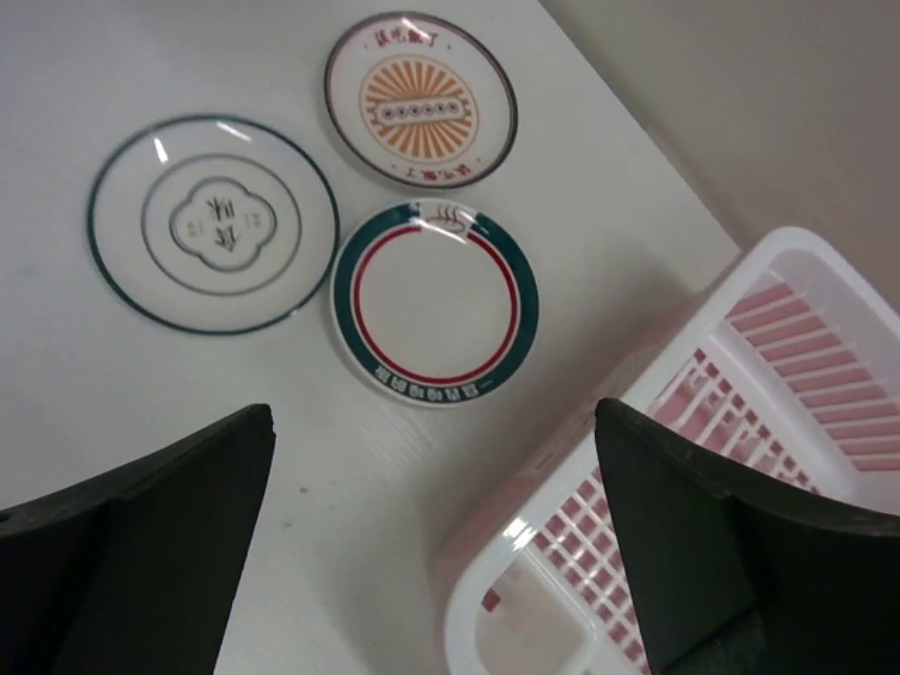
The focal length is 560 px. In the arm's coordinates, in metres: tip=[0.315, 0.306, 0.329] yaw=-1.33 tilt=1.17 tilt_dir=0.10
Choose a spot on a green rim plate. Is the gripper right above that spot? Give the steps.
Green rim plate: pixel (435, 304)
Spot straight below the gripper: (331, 469)
Offset right in the image ~ 0.079 m
Offset up in the image ~ 0.136 m
Image right, in the arm's axes = (cos(yaw), sin(yaw)) = (cos(-1.33), sin(-1.33)) = (0.238, -0.971)
Image up, in the arm's axes = (-sin(yaw), cos(yaw)) = (0.971, 0.238)
Move = offset right * image right + offset up * image up = 0.079 * (0.238, -0.971) + 0.136 * (0.971, 0.238) = (0.151, -0.044) m
New position = tip + move = (0.315, 0.306) + (0.151, -0.044) = (0.466, 0.262) m
Length of the move = sqrt(0.151**2 + (-0.044)**2) = 0.157 m
Lined up (within 0.02 m)? 0.157 >= 0.02, so no
